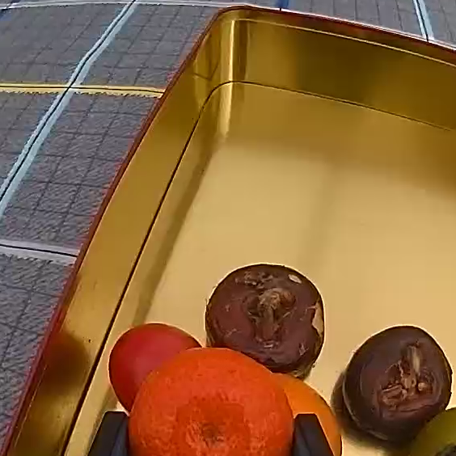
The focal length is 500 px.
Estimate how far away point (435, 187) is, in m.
0.215
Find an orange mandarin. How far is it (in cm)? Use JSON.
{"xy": [206, 437], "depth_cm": 10.8}
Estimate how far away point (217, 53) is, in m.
0.215
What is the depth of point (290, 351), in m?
0.153
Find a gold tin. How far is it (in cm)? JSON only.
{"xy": [125, 203], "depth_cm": 16.3}
